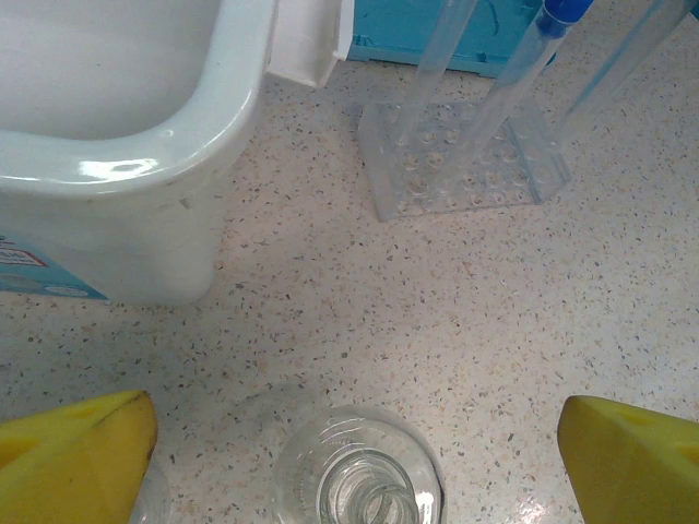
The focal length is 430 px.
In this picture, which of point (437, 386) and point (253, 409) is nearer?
point (253, 409)

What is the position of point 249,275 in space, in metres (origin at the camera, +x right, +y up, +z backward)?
(-0.060, -0.009, -0.256)

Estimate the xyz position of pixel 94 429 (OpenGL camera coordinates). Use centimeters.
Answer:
(-4.4, -2.9, -7.3)

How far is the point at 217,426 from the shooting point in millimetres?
222

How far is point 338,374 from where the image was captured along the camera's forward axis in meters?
0.245

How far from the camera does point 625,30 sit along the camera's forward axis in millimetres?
434

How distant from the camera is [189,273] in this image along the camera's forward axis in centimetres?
18.8

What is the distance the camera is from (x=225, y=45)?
0.098 metres

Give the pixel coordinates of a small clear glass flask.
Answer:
[358,490]

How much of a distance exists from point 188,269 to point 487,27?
0.353 metres

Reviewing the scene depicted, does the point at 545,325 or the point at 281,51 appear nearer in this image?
the point at 281,51

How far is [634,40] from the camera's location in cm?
40.9

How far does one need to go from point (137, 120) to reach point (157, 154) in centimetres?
22.9

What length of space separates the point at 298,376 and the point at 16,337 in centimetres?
14.8

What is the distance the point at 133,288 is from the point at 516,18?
1.334ft

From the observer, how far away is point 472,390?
0.257 meters

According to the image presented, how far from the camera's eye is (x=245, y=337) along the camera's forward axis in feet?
0.795

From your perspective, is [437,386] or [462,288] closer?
[437,386]
